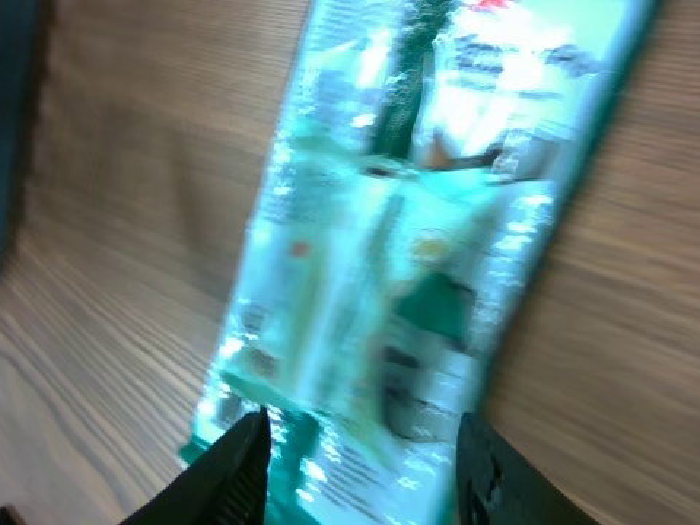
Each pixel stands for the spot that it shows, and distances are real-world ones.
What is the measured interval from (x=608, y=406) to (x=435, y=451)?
6.5cm

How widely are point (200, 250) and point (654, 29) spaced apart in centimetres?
23.2

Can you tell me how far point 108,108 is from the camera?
0.316 m

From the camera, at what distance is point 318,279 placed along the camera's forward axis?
16.6 cm

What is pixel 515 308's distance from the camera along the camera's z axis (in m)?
0.180

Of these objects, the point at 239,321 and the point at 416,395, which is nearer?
the point at 416,395

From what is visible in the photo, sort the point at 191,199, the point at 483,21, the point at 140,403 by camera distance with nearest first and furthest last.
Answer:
1. the point at 483,21
2. the point at 191,199
3. the point at 140,403

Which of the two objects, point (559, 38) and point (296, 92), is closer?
point (559, 38)

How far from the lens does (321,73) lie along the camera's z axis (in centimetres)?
20.9

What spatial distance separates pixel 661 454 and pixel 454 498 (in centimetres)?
7.5

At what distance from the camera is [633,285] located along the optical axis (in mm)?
159

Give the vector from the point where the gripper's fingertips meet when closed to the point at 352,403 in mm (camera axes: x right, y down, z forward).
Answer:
(-1, 20, 88)

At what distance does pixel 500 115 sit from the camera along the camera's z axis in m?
0.168

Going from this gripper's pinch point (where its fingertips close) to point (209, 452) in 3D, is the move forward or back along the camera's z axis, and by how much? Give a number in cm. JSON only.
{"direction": "back", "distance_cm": 2.0}

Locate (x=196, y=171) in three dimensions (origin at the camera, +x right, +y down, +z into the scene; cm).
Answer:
(-8.8, -5.2, 27.2)

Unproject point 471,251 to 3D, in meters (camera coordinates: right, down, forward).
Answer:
(0.044, -0.004, 0.170)

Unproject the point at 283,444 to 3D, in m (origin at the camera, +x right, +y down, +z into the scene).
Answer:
(-0.031, 0.086, 0.224)

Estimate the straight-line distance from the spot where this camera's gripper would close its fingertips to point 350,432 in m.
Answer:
0.117

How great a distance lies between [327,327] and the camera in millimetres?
167

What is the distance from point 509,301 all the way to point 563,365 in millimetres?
32

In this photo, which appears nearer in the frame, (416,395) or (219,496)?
(219,496)

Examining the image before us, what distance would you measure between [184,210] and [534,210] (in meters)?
0.198

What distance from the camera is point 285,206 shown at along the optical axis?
21.7 centimetres

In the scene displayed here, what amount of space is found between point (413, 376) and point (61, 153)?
31.1 cm

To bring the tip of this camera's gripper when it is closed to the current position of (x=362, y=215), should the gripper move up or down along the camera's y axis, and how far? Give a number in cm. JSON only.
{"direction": "up", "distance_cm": 5.1}

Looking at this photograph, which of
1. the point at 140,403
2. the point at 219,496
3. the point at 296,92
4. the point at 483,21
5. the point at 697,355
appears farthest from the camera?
the point at 140,403

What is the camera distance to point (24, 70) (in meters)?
0.372
